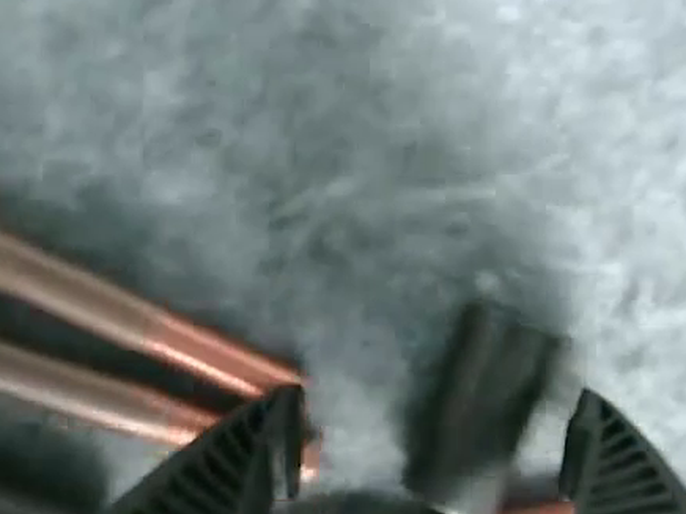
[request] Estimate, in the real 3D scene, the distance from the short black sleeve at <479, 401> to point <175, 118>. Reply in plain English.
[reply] Roughly 6.5 cm in a straight line.
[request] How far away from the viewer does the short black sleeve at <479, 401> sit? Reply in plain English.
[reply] 10.7 cm from the camera.
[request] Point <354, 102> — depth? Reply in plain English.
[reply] I'd estimate 11.5 cm.
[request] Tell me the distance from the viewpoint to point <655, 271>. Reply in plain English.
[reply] The depth is 11.8 cm.
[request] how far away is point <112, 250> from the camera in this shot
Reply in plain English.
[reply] Point <112, 250> sits about 11.5 cm away.
